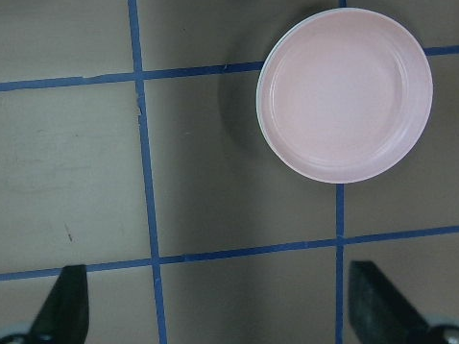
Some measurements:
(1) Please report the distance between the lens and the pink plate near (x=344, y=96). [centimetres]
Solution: 53.1 centimetres
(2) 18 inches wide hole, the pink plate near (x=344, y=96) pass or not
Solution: yes
